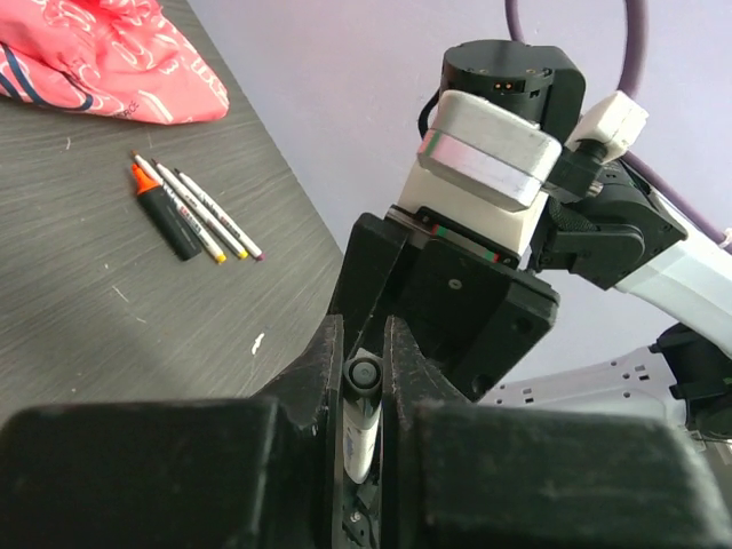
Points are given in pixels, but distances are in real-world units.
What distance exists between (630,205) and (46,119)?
0.435m

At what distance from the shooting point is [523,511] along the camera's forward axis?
3.0 cm

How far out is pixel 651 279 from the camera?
0.940 ft

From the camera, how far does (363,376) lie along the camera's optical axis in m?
0.123

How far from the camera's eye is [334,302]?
0.198m

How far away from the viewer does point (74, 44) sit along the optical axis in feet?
1.142

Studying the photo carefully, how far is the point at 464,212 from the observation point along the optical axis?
18.8 centimetres

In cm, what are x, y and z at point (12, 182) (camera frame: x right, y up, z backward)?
(-25.7, 6.8, -32.1)

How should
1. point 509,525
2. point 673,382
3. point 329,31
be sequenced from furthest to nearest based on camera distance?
1. point 329,31
2. point 673,382
3. point 509,525

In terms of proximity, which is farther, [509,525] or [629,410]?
[629,410]

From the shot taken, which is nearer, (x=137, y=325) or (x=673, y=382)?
(x=137, y=325)

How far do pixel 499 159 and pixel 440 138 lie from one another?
0.020m

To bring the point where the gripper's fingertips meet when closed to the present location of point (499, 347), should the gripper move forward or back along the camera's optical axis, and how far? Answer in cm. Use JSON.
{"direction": "forward", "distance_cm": 3.6}

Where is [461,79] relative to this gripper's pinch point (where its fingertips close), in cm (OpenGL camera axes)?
(4.6, 10.7, -5.6)

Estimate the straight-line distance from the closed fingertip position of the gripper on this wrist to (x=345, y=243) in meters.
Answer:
0.596

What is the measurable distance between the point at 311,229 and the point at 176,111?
25.7 cm

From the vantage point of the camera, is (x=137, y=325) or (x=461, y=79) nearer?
(x=461, y=79)

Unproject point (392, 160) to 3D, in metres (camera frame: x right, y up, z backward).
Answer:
(0.040, 0.178, -0.691)

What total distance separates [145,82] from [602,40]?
0.541 m

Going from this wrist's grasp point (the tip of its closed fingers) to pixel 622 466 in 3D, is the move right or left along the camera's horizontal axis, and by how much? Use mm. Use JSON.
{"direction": "right", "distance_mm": 21}

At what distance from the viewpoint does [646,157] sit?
1.974 ft

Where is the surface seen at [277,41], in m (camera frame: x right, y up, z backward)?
(-0.133, 0.348, -0.660)

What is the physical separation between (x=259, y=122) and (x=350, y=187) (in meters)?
0.169

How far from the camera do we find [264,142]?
0.648m

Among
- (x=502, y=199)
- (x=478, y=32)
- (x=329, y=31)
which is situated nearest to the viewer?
(x=502, y=199)

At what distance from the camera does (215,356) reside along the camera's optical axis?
0.415 m

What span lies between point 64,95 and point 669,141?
683 mm
